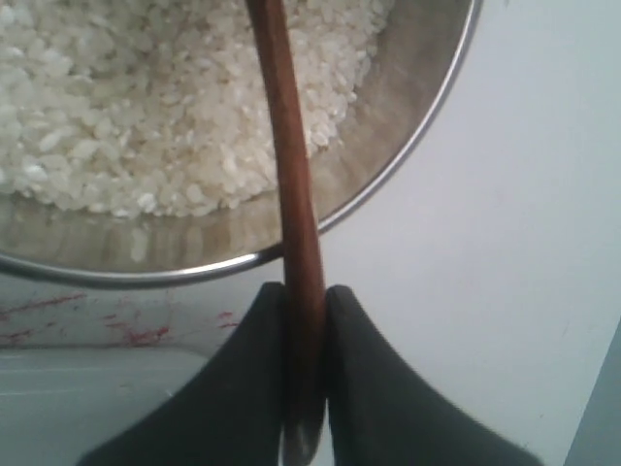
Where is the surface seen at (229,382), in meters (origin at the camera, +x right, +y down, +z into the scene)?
(-0.013, 0.028, 0.079)

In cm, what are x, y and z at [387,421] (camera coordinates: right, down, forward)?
(1.1, 3.0, 6.9)

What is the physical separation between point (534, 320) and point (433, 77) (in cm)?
22.6

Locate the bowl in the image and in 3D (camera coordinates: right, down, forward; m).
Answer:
(412, 108), at (0.027, -0.027, 0.123)

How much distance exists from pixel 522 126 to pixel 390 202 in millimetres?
86

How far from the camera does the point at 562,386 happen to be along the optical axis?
338 millimetres

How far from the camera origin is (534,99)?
0.238 metres

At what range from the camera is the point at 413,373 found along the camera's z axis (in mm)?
86

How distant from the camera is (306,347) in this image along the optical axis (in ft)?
0.325

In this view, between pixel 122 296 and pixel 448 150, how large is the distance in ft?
0.485

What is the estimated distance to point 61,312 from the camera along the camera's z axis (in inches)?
5.79

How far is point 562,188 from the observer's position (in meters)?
0.272

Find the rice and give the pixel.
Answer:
(147,97)

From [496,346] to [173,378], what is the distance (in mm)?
191

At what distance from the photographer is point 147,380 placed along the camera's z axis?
168mm

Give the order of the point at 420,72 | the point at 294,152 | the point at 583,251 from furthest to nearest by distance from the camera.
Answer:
the point at 583,251 → the point at 420,72 → the point at 294,152

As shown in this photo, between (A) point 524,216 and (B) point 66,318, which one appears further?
(A) point 524,216

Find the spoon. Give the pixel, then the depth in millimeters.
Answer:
(292,175), 100 millimeters

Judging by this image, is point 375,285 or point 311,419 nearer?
point 311,419

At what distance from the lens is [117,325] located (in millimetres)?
157
